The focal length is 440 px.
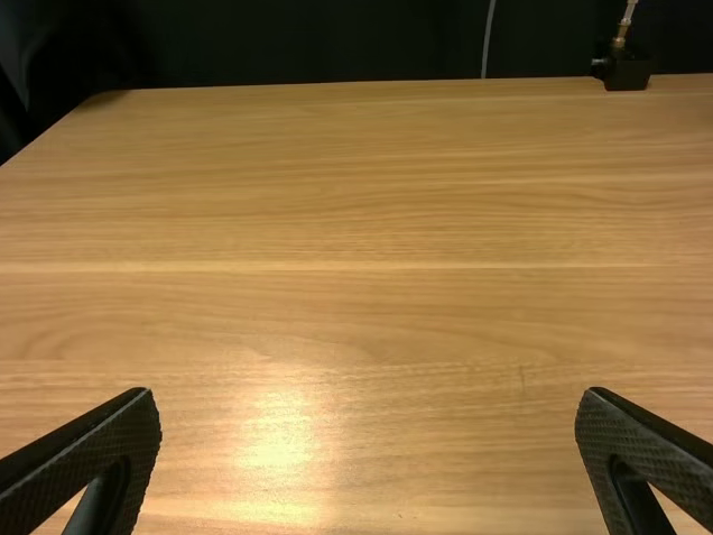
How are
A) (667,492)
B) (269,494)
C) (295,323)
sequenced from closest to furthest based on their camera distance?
(667,492)
(269,494)
(295,323)

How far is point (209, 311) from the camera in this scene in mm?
290

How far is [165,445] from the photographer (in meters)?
0.22

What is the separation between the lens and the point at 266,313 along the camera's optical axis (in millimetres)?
286

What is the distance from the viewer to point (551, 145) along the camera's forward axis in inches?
16.76

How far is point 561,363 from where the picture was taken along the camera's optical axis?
0.24 m

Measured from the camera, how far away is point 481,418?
224 millimetres

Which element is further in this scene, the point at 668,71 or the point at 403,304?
the point at 668,71

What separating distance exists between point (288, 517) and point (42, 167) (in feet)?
1.46

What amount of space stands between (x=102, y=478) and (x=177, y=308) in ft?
0.80

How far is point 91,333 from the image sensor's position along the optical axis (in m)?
0.28

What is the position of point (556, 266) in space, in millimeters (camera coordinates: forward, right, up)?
(302, 139, 1)

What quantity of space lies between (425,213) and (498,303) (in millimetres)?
106

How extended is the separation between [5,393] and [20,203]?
22.6 centimetres

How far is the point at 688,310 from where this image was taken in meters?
0.27

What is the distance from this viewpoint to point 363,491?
0.20 m

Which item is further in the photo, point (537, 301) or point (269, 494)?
point (537, 301)

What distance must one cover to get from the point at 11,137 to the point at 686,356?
741mm

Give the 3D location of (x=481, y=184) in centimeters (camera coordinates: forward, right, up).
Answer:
(38.1, 10.9, 7.2)

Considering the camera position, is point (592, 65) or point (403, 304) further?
point (592, 65)

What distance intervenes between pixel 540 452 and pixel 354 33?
536 millimetres

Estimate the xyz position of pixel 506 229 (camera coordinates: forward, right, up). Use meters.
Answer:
(0.335, 0.115, 0.029)

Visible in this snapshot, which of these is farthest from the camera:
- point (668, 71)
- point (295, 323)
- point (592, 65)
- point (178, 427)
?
point (668, 71)
